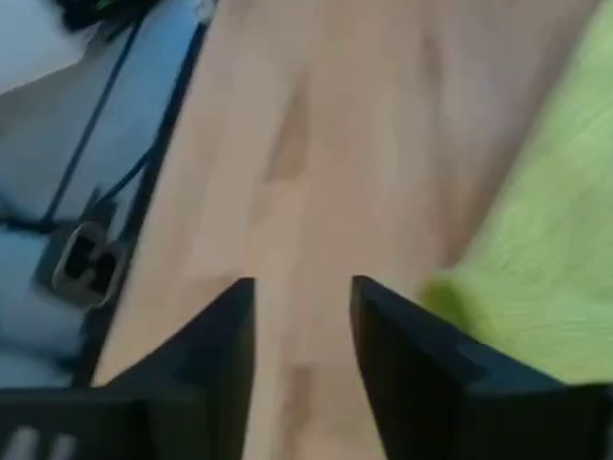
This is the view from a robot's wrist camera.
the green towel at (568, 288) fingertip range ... 6 inches
